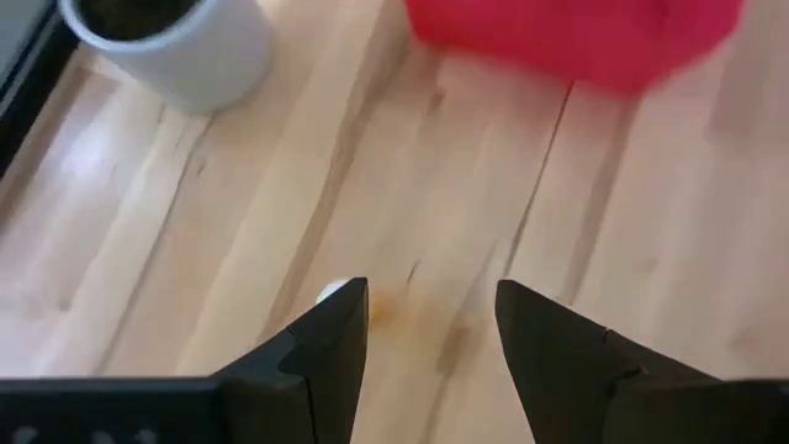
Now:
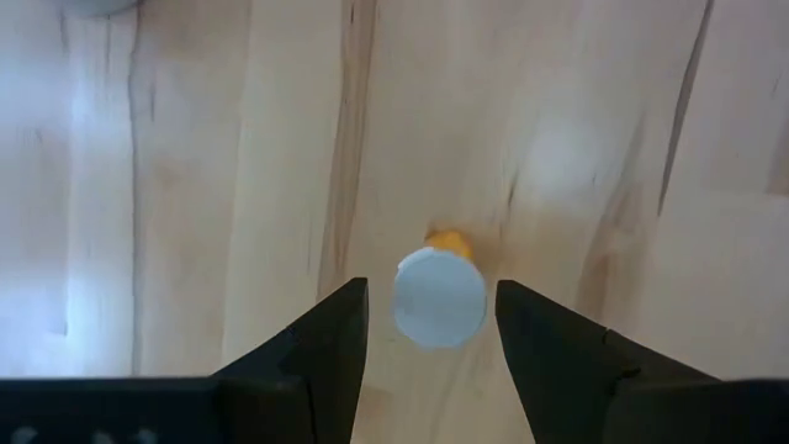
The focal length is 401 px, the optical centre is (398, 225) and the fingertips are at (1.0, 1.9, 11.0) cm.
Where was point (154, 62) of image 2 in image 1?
[209, 150]
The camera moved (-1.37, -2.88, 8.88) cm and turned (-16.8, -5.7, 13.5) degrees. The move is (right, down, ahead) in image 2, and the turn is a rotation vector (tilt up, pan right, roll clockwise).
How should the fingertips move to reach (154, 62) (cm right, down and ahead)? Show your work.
In image 1: (209, 150)
Lens distortion: small
With the camera's turn undone = (209, 150) rotated by (16.8, 5.7, -13.5) degrees = (215, 71)
Shift in x = 215 − 154 = 61 px
Pixels from centre = 215 − 398 = -183 px
Depth = (focal length × move right − pixels from centre × move ahead) / shift = (401 × (-1.37) − (-183) × 8.88) / 61 = (-549.37 − (-1625.04)) / 61 = 1075.67 / 61 = 17.6 cm
Right of the camera ≈ -10.8 cm
Down from the camera ≈ -7.3 cm
Offset = (right, down, depth) − fingertips = (-10.8, -7.3, 17.6) − (1.0, 1.9, 11.0) = (-11.8, -9.2, 6.6) cm
Would the fingertips close on that exact spot? no
